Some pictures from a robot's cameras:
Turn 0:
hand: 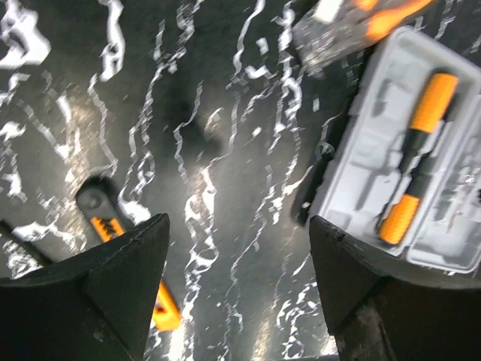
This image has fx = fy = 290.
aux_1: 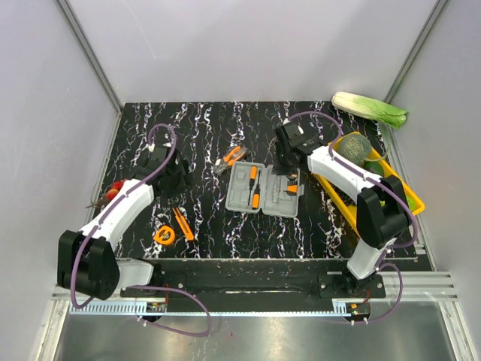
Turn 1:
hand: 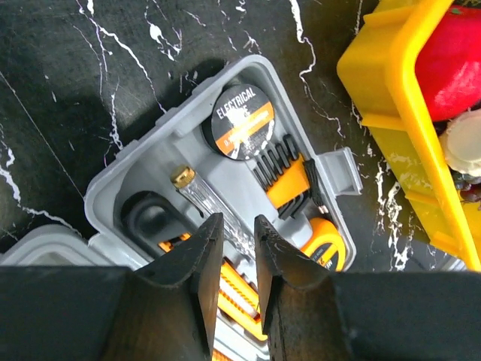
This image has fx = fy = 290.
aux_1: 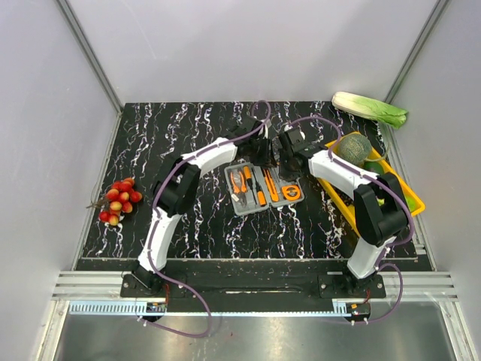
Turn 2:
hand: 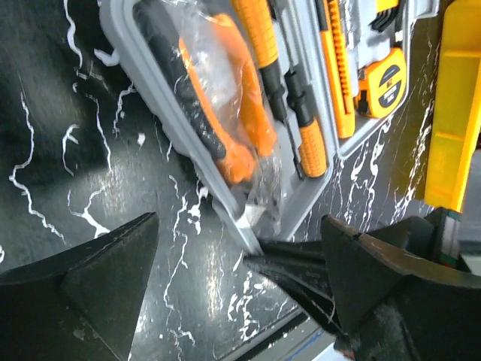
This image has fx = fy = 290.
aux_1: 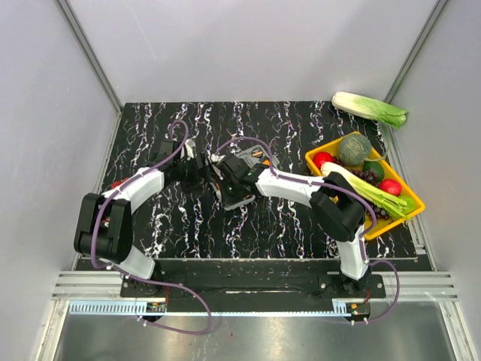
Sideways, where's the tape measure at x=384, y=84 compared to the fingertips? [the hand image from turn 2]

Right: 0.133 metres

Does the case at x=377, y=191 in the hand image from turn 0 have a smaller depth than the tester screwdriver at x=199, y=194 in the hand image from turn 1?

No

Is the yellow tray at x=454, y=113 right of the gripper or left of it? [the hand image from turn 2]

Right

